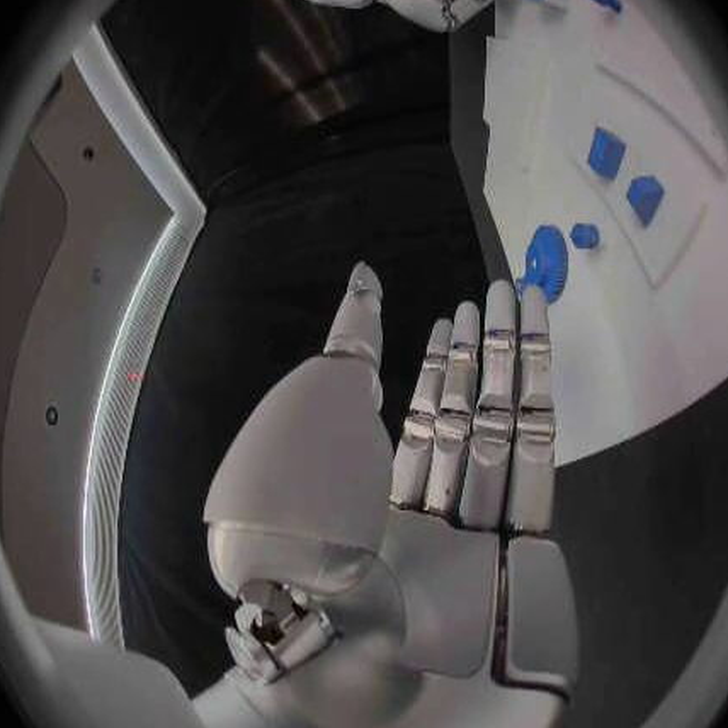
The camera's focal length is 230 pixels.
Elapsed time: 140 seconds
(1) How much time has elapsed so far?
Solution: 140 seconds
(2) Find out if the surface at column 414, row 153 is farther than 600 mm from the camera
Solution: Yes
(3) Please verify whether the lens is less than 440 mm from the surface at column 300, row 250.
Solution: No
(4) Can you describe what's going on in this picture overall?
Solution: A pale robotic hand with its fingers extended fills the middle of a wide, round-edged camera view. Beyond the fingertips, several small plastic-looking pieces rest on a white surface, including a round one with a ridged edge. A bright strip of light runs down the left side against a dark background.
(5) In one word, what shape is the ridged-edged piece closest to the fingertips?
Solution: Round
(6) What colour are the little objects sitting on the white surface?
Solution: Blue
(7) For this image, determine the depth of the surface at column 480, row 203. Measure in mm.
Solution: ~349 mm
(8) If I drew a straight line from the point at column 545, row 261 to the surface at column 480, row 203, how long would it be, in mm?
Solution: ~261 mm
